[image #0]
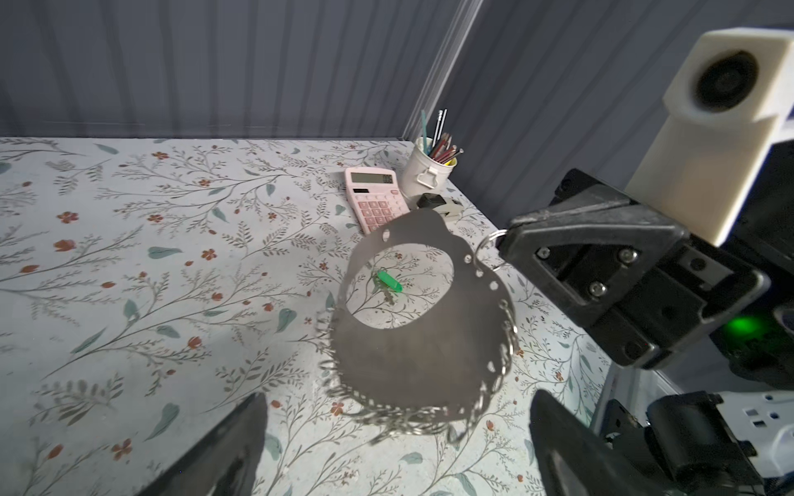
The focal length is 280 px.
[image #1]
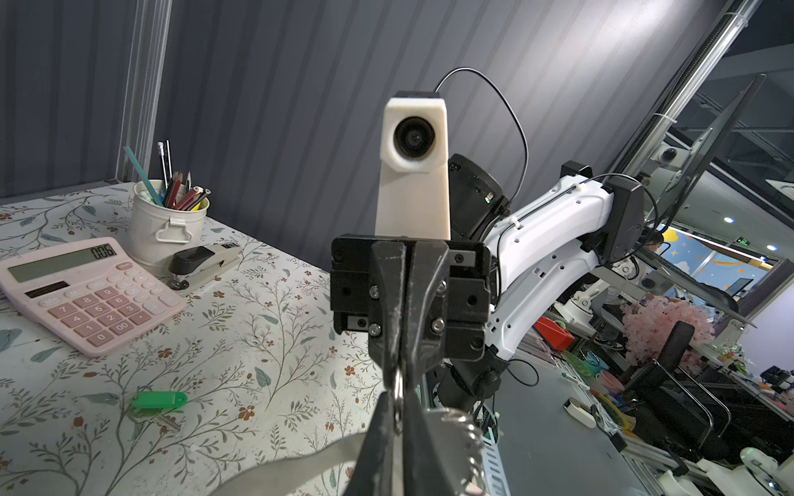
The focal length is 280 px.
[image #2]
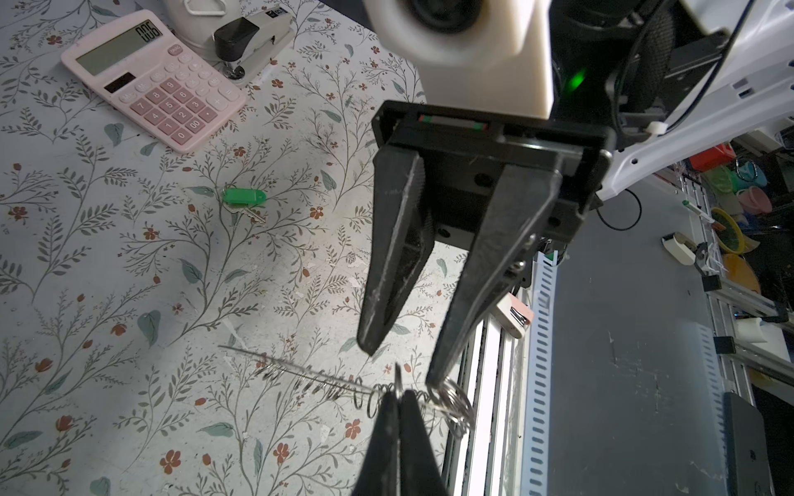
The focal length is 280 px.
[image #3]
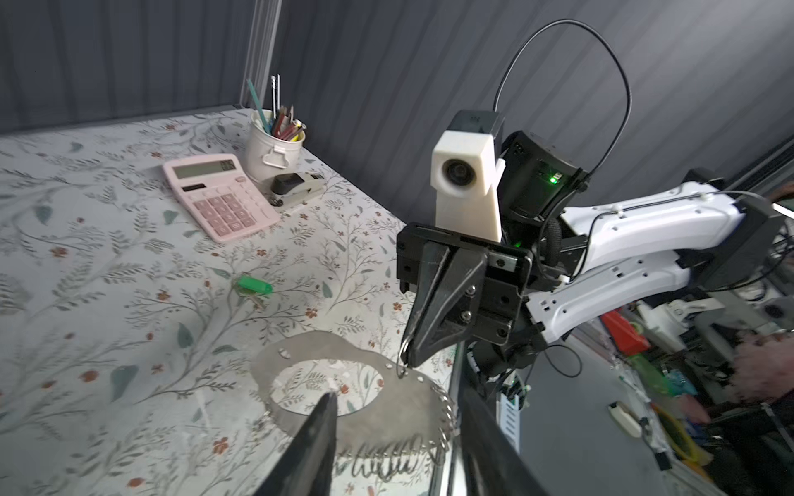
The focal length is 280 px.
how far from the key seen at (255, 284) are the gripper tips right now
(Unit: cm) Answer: 36.9 cm
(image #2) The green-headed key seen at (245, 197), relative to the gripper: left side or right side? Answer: left
